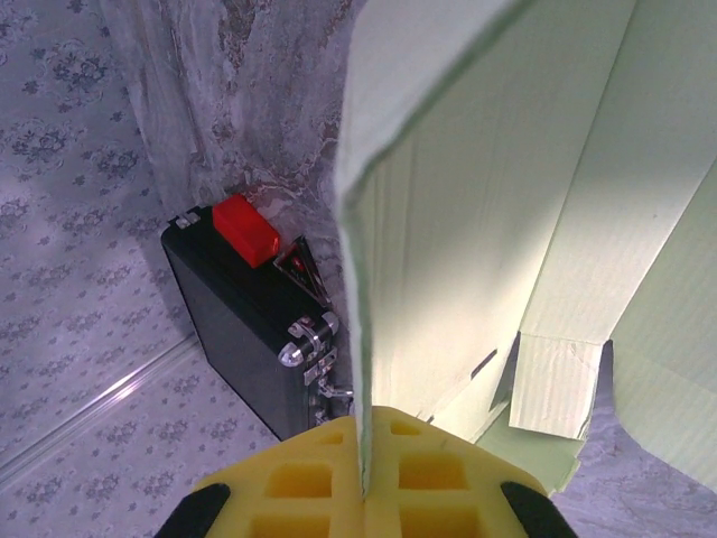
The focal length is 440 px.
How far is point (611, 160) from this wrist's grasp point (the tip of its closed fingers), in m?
0.12

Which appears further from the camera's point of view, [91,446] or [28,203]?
[91,446]

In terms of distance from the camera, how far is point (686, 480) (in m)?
0.22

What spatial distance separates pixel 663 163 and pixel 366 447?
0.450ft

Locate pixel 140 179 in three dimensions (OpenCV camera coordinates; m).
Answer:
(-0.284, -0.116, 0.564)

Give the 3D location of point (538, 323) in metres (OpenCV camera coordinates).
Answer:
(0.078, 0.023, 0.190)

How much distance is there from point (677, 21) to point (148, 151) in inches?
21.07

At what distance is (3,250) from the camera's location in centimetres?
49.0

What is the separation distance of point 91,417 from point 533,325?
83.0cm

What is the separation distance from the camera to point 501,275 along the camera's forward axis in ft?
0.49

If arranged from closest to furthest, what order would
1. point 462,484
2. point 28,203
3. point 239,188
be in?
point 462,484 < point 239,188 < point 28,203

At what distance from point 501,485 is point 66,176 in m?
0.57

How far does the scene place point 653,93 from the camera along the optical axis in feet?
0.44

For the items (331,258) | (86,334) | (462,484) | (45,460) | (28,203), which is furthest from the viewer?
(45,460)

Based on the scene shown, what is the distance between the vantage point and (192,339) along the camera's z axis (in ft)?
2.84

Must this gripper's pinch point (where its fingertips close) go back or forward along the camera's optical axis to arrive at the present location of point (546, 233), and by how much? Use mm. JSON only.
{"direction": "forward", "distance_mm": 69}

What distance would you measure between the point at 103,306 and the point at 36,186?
0.24 m

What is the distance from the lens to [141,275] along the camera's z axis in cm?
67.4

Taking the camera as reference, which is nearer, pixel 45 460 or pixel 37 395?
pixel 37 395

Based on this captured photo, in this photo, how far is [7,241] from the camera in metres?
0.49

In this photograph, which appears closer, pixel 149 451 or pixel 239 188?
pixel 239 188

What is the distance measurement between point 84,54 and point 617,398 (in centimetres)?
52.6

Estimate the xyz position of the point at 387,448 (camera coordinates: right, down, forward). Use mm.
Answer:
(5, 30, 74)

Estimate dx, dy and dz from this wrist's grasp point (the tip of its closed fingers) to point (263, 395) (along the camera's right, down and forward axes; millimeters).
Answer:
(-111, 108, 406)

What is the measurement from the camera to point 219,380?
33.08 inches

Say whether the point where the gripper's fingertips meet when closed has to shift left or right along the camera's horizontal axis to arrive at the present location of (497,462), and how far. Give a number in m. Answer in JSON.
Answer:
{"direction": "right", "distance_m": 0.021}

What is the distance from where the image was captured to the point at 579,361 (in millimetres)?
192
